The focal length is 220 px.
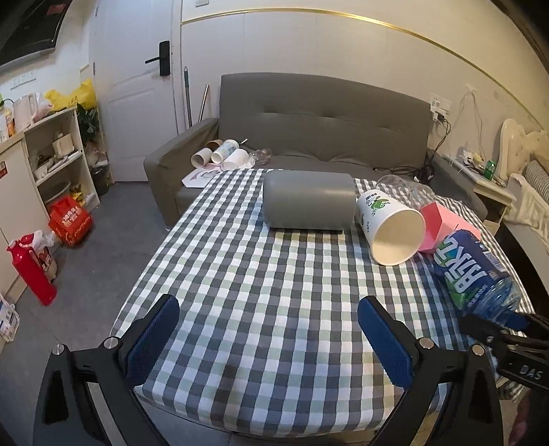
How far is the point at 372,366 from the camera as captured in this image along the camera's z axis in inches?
5.09

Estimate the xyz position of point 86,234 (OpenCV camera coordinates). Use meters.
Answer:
(-1.193, 0.053, 1.004)

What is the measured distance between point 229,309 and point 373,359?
0.421 ft

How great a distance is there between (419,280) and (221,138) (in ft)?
3.722

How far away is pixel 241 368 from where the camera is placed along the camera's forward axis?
13.0 cm

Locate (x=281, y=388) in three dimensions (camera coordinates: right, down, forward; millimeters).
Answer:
(6, 114, 119)

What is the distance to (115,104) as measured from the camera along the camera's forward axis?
1142 mm

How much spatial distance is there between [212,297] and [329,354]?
0.365ft

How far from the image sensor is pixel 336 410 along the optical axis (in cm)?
10.3

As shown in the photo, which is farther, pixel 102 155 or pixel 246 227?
pixel 102 155

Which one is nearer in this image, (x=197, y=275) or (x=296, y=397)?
(x=296, y=397)

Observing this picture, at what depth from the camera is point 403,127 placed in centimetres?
92.1

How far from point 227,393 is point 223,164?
2.958 ft

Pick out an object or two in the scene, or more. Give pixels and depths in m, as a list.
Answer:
- grey cylinder (310, 199): 0.229 m
- checked tablecloth (262, 297): 0.185 m
- grey sofa (326, 123): 0.990 m
- paper cup (389, 230): 0.214 m

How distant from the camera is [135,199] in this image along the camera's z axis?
132.3 centimetres

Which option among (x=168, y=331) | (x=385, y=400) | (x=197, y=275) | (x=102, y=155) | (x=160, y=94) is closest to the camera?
(x=168, y=331)

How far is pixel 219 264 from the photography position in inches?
8.40

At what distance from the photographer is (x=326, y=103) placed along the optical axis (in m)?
0.952
